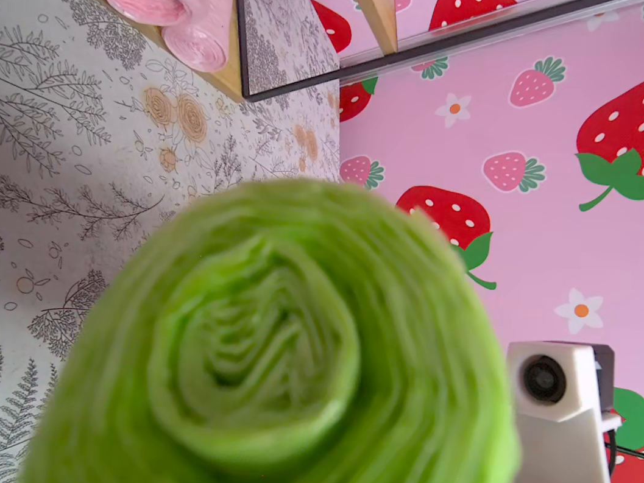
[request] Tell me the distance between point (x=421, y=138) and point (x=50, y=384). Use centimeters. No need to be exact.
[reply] About 65 centimeters.
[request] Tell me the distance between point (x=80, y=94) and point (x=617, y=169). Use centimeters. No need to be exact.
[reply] About 67 centimeters.
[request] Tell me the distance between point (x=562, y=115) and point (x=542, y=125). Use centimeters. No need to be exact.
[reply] About 3 centimeters.
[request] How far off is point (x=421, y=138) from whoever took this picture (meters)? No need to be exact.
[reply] The depth is 0.74 meters.
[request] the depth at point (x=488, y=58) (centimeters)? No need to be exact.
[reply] 73 centimeters, roughly.
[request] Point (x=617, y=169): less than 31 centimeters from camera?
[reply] No.
